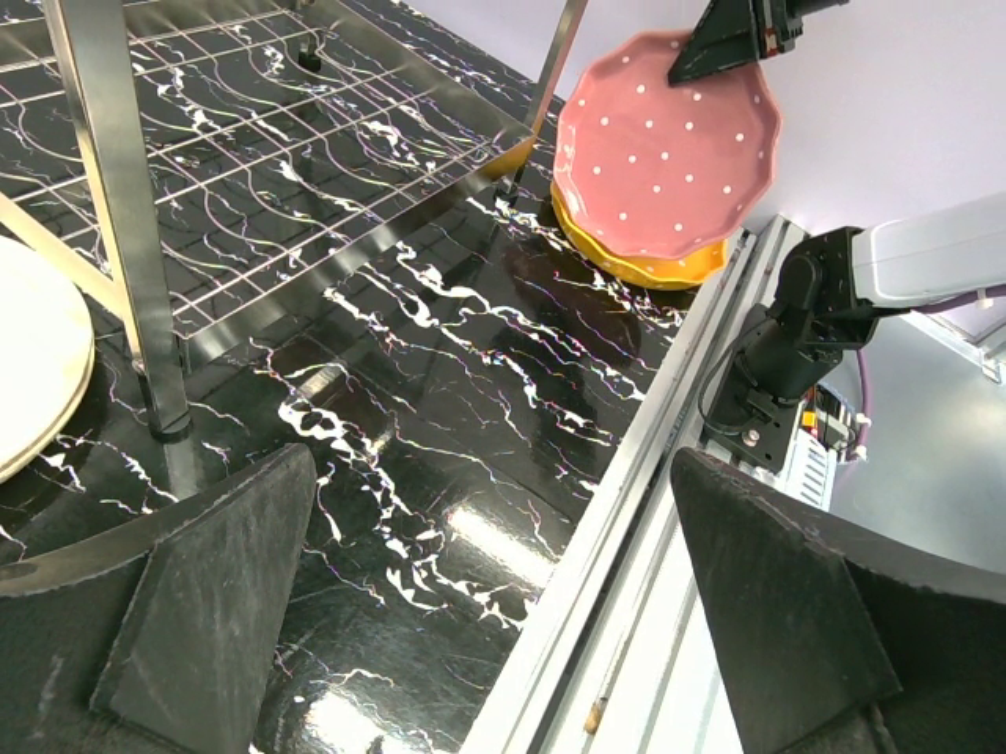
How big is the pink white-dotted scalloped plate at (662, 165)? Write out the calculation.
Actual size ≈ 18.9 cm
Edges: (655, 257), (680, 32)
Size in the image = sqrt((680 - 655)^2 + (257 - 32)^2) = 226 px
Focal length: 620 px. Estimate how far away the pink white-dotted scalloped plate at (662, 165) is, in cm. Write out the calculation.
Distance from the camera = focal length * actual size / size in the image = 620 * 18.9 / 226 = 51.8 cm
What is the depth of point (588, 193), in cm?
57.4
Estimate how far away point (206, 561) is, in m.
0.093
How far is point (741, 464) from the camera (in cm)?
49.2
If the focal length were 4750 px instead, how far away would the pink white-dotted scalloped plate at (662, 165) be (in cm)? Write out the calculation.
Distance from the camera = focal length * actual size / size in the image = 4750 * 18.9 / 226 = 397.2 cm
